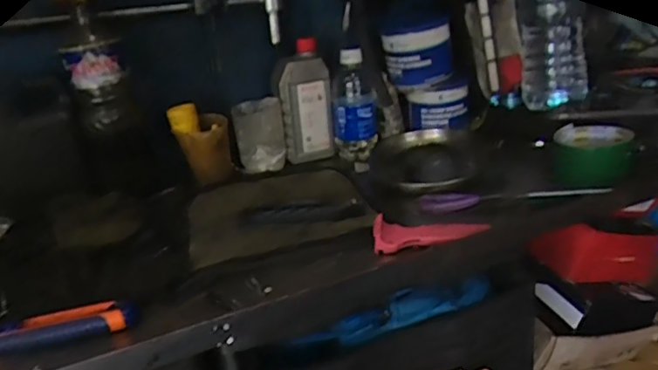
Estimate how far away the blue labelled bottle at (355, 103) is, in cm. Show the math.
Edge pixels: (350, 46), (358, 161)
Actual span ≈ 17.0 cm
Span in the image = sqrt((358 - 350)^2 + (161 - 46)^2) = 115 px
Focal length ≈ 570 px
Depth = focal length * actual span / span in the image = 570 * 17.0 / 115 = 84.3 cm
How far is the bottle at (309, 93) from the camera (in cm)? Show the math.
Edge pixels: (300, 37), (309, 161)
Actual span ≈ 18.3 cm
Span in the image = sqrt((309 - 300)^2 + (161 - 37)^2) = 124 px
Depth = focal length * actual span / span in the image = 570 * 18.3 / 124 = 84.1 cm
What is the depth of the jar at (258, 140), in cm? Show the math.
Edge pixels: (254, 100), (265, 172)
Actual span ≈ 10.5 cm
Span in the image = sqrt((265 - 254)^2 + (172 - 100)^2) = 73 px
Depth = focal length * actual span / span in the image = 570 * 10.5 / 73 = 82.0 cm
